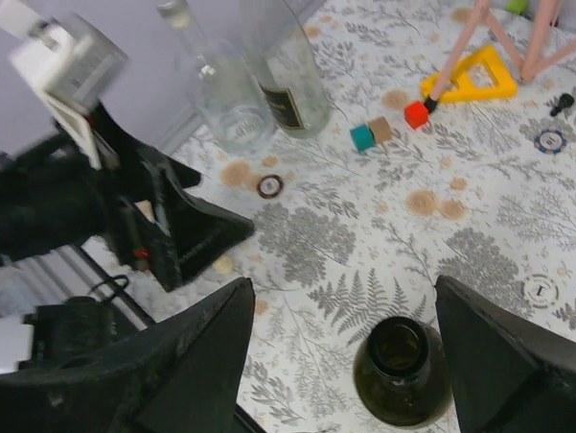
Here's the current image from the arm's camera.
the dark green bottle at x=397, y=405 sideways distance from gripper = right 3 cm
